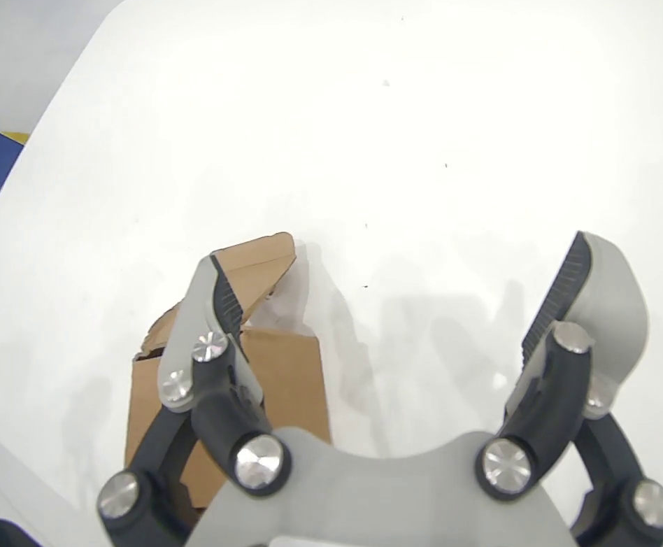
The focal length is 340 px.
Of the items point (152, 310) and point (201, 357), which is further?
point (152, 310)

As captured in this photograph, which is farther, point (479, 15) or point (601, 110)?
point (479, 15)

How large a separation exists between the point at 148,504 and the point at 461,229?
0.717 feet

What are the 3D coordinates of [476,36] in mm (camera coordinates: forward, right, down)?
(264, 131, -212)

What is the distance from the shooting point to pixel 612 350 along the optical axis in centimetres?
6.7

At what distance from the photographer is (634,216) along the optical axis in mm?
188

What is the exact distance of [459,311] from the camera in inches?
8.54

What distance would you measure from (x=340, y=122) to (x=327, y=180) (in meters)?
0.060

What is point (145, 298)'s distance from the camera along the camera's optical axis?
1.062 ft

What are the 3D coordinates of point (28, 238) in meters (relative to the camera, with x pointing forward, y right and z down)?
(0.424, -0.359, -0.041)

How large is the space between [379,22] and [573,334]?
1.184ft

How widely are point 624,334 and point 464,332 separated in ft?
0.495

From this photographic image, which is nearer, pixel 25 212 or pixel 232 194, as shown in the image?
pixel 232 194

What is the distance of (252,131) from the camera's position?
33.1 cm

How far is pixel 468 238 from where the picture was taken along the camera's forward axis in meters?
0.226

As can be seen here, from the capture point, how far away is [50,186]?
17.21 inches

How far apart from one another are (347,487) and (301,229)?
0.757ft

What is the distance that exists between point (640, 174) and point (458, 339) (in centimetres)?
16.6

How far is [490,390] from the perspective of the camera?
0.654ft

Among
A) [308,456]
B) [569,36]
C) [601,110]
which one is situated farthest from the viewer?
[569,36]

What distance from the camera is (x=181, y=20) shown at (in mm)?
443

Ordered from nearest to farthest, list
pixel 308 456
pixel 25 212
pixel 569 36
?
1. pixel 308 456
2. pixel 569 36
3. pixel 25 212

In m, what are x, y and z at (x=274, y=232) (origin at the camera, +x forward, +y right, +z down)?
(0.288, -0.044, -0.034)
